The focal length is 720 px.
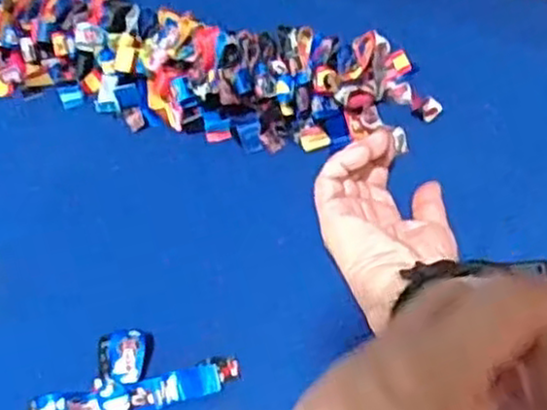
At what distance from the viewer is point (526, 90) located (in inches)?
24.30

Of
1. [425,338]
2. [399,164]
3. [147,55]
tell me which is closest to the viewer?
[425,338]

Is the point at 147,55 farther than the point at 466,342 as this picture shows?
Yes

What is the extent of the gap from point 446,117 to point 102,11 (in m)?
0.347

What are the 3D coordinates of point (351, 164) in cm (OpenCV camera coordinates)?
(5.5, -2.8, 50.6)

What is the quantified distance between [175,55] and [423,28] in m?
0.240

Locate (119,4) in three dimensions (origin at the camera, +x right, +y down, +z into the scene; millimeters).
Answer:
(-143, -191, 726)

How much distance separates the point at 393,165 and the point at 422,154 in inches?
1.20

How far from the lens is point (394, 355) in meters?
0.204

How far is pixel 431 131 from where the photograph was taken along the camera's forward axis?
0.611m

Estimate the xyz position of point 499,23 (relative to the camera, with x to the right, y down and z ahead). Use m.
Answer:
(0.220, -0.176, 0.683)

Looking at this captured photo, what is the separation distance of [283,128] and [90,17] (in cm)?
24.5

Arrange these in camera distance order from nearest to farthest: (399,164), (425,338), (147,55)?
(425,338), (399,164), (147,55)

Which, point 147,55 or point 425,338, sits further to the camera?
point 147,55

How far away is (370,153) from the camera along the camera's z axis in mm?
509

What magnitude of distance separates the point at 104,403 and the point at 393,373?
312mm

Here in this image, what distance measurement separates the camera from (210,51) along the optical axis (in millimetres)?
666

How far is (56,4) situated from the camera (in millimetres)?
751

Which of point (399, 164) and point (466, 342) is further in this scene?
point (399, 164)

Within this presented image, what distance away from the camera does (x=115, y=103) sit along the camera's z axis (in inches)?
26.99

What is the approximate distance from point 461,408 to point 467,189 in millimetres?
417

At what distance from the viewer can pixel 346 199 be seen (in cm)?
49.9

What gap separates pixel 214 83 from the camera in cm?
63.3
